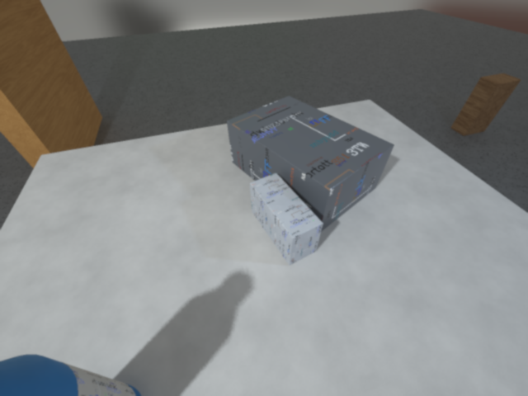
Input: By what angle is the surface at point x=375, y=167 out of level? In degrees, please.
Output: 90
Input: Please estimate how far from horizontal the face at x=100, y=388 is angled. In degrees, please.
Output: 90
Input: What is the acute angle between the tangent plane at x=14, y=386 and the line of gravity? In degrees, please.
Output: 24
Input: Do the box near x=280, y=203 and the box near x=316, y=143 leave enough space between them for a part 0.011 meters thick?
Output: no
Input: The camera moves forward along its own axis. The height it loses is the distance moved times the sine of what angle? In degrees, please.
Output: 46
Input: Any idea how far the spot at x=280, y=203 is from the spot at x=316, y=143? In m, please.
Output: 0.109
